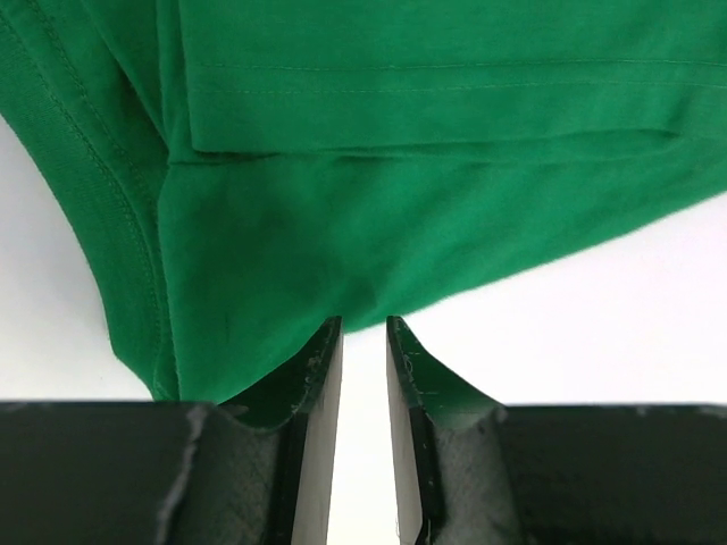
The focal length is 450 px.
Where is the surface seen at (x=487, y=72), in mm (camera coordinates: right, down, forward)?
(36, -59, 132)

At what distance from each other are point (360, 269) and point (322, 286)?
0.01 meters

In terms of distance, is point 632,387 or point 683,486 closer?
point 683,486

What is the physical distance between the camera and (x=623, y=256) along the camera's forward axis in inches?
7.78

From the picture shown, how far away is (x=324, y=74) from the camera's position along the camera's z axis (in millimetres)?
125

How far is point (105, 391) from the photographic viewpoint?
0.17 metres

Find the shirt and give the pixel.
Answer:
(397, 204)

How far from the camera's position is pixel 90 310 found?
15.4cm

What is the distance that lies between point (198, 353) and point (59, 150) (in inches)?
2.85

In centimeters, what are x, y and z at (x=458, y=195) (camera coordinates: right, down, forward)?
(3.1, -2.5, 15.3)

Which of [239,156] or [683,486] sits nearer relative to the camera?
[683,486]

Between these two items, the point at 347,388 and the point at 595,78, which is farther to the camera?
the point at 347,388

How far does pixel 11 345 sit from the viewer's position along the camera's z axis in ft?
0.51

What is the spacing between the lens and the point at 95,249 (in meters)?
0.14

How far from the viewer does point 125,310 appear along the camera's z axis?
151 millimetres

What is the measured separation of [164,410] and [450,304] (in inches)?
6.41

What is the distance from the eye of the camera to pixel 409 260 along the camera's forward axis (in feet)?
0.53

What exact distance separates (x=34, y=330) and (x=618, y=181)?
0.722 ft
